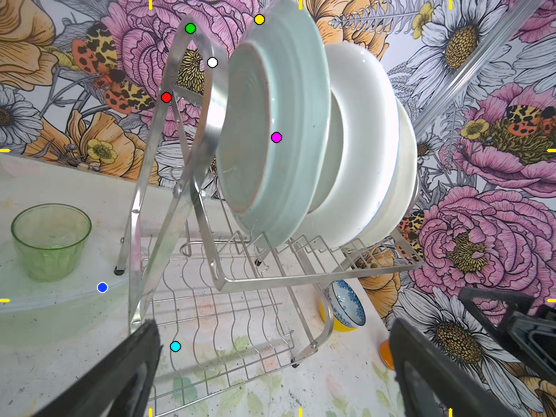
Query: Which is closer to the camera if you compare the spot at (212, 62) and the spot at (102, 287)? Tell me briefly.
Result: Closer: the spot at (212, 62)
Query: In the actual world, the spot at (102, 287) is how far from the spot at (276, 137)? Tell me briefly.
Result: About 41.8 centimetres.
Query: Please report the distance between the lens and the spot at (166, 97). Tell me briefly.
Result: Roughly 25.7 centimetres from the viewpoint.
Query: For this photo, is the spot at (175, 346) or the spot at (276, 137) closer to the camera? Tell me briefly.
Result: That would be the spot at (276, 137).
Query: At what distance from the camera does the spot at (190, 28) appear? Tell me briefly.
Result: Depth: 18.6 centimetres.
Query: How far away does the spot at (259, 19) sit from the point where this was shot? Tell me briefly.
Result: Close to 17.8 centimetres.
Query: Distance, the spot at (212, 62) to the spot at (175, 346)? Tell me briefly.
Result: Approximately 41.4 centimetres.
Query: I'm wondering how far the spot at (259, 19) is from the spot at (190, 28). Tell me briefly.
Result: Roughly 5.7 centimetres in a straight line.
